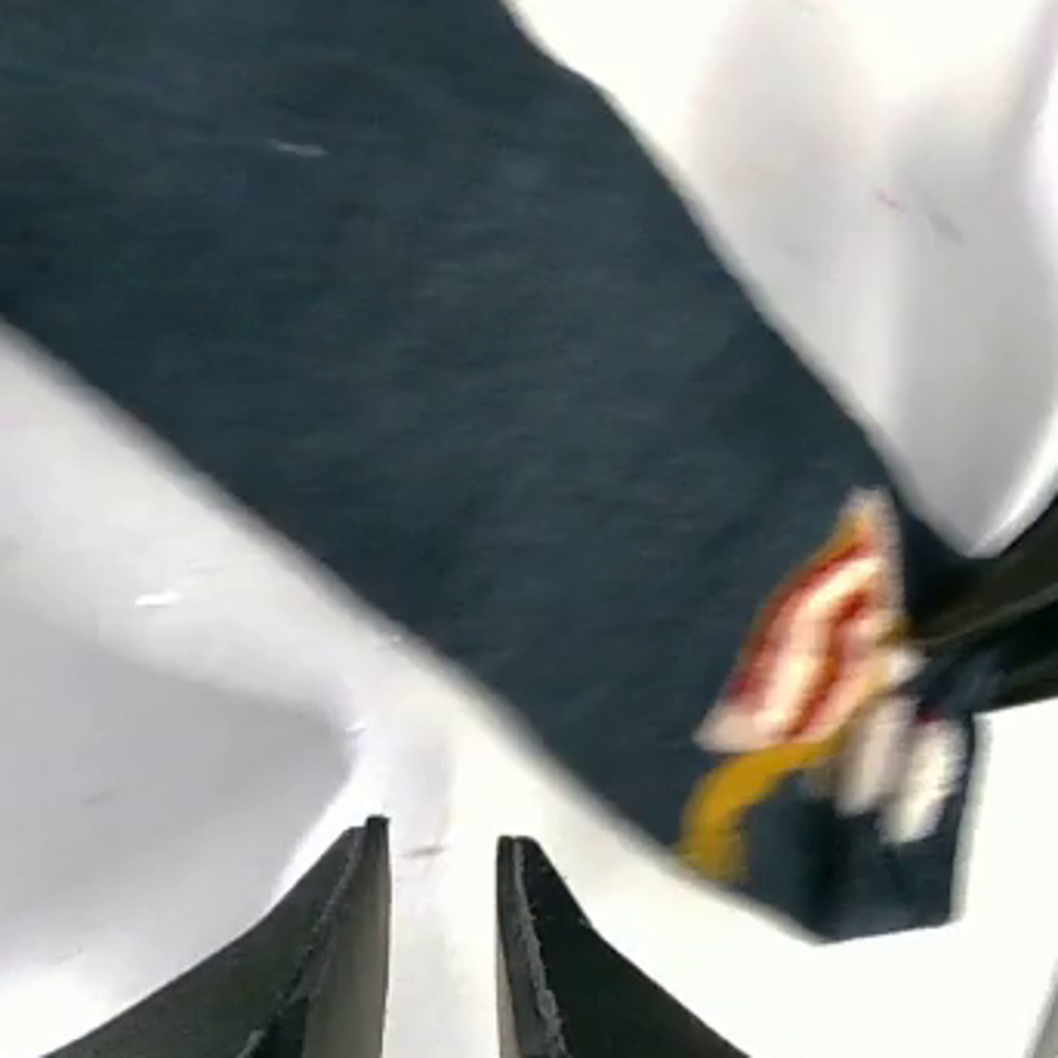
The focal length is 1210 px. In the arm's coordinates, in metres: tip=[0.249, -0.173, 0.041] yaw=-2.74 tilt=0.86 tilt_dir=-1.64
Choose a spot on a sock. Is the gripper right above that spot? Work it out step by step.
Sock: at (297, 205)
Where the gripper would land: (341, 802)
Offset right in the image ≈ -0.009 m
Offset up in the image ≈ 0.081 m
Image right, in the arm's axes = (cos(yaw), sin(yaw)) = (cos(-2.74), sin(-2.74)) = (-0.920, -0.391)
Image up, in the arm's axes = (-sin(yaw), cos(yaw)) = (0.391, -0.920)
Move = offset right * image right + offset up * image up = -0.009 * (-0.920, -0.391) + 0.081 * (0.391, -0.920) = (0.040, -0.071) m
Goal = tip + move = (0.249, -0.173) + (0.040, -0.071) = (0.289, -0.244) m
Distance to move = sqrt(0.040^2 + (-0.071)^2) = 0.081 m
Lined up (within 0.02 m)? 0.081 >= 0.02, so no
